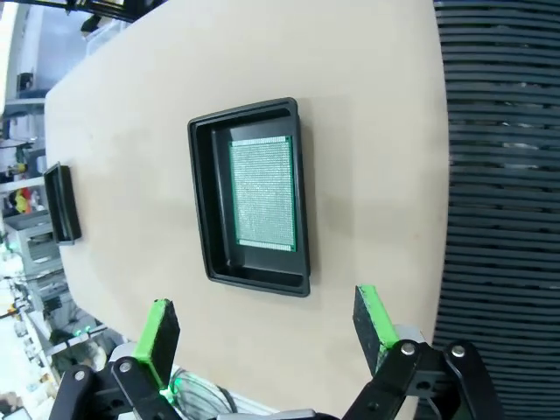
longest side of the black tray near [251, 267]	190 mm
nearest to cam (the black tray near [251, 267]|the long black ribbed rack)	The long black ribbed rack
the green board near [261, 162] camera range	334 mm
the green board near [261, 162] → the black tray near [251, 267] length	122 mm
